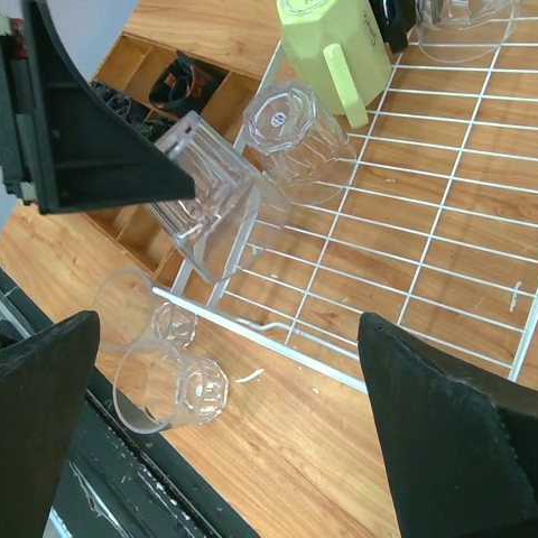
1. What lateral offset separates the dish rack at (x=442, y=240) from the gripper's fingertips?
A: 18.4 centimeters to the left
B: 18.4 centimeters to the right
B
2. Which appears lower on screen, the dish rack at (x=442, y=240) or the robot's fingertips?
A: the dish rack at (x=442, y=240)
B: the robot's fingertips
B
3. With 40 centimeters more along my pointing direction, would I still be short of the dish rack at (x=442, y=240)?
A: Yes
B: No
B
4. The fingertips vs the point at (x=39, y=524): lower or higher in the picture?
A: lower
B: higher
B
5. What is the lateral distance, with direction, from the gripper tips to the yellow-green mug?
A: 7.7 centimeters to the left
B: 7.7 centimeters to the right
B
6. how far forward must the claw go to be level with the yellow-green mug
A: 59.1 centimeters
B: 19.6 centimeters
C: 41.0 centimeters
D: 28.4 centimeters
D
